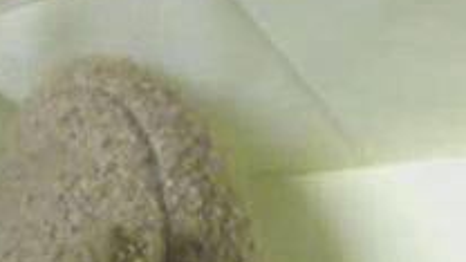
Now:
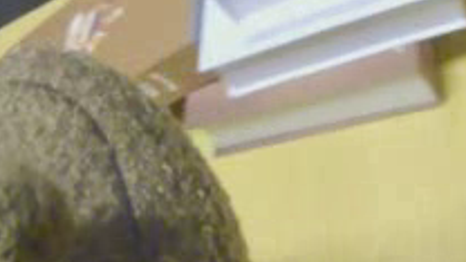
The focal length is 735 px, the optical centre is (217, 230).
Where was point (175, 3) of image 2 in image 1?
out of view
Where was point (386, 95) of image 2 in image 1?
out of view
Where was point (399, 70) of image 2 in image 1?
out of view
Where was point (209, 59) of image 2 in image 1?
out of view
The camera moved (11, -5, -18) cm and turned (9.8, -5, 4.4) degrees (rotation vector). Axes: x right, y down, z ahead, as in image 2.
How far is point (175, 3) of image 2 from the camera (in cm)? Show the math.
Same point in image 1: out of view, so can't triangulate
Estimated depth ≈ 49.3 cm
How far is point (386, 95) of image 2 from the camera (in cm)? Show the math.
Same point in image 1: out of view, so can't triangulate
Estimated depth ≈ 42.8 cm
